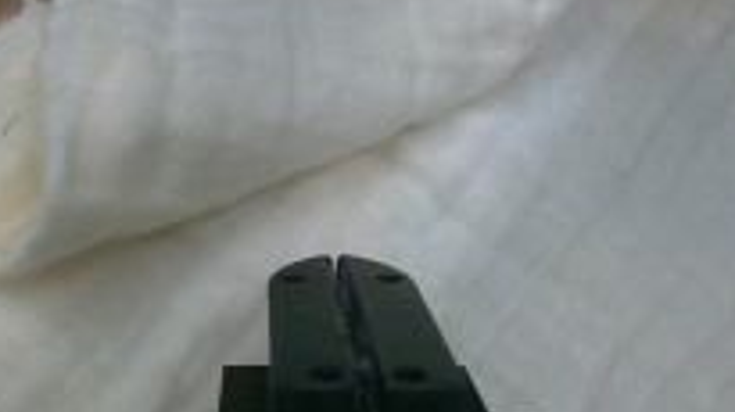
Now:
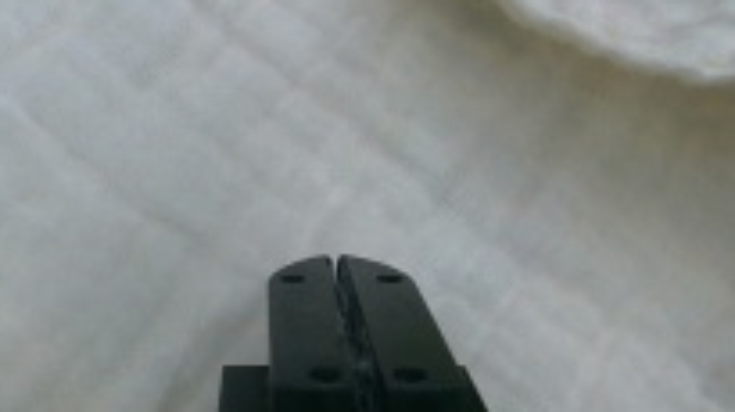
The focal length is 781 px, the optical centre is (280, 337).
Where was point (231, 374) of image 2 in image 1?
on the gripper
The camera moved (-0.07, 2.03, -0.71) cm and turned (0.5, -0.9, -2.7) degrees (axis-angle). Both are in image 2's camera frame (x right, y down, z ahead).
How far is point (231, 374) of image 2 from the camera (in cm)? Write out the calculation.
In image 1: it moves with the camera, so can't triangulate
Depth by eye ≈ 9.6 cm
